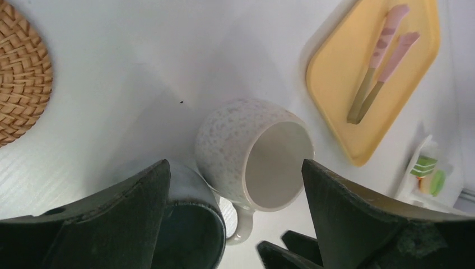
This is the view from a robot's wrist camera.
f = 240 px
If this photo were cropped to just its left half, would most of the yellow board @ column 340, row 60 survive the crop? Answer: no
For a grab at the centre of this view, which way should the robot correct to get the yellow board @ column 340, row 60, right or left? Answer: right
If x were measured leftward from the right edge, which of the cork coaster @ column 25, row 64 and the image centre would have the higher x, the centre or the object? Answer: the object
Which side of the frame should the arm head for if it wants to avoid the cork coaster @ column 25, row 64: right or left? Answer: right
